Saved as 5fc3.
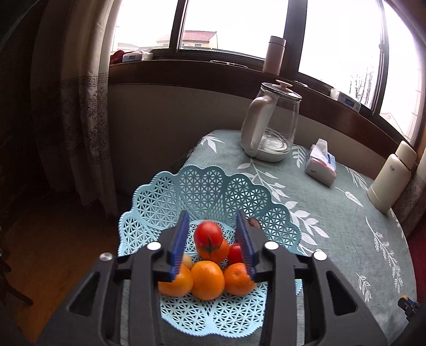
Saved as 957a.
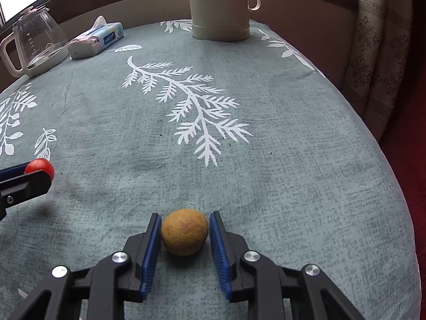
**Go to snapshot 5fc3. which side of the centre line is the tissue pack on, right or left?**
right

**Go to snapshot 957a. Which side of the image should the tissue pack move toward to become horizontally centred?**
right

